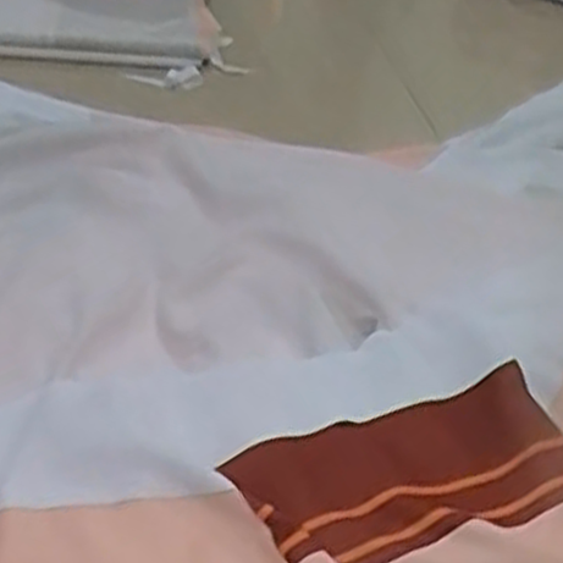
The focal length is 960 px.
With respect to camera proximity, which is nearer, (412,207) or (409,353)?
(409,353)

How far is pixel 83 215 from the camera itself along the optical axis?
766 mm

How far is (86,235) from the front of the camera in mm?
746

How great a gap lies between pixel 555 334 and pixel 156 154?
361mm

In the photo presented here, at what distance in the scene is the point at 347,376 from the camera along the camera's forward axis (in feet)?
2.129

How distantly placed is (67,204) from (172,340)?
0.188 metres

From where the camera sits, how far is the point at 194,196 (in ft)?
2.635

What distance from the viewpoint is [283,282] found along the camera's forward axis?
2.313ft

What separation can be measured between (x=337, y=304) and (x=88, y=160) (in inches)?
10.88

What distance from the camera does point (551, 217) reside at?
85.6 cm

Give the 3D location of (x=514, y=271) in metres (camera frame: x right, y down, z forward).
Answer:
(0.173, -0.007, 0.753)

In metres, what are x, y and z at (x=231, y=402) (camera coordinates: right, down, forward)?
(-0.032, 0.078, 0.617)

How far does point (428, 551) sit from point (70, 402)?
0.233m

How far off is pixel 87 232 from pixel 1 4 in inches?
17.55

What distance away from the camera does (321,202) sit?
0.787m

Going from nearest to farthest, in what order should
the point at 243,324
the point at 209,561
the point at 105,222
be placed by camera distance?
the point at 209,561
the point at 243,324
the point at 105,222

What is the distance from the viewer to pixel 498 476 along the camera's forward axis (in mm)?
613

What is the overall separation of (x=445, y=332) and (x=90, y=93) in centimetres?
58.1

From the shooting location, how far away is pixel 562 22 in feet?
4.382

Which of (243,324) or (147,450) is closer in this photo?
(147,450)

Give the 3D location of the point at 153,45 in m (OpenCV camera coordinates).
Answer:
(-0.150, -0.276, 1.114)

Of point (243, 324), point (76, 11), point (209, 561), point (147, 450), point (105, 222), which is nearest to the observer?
point (209, 561)
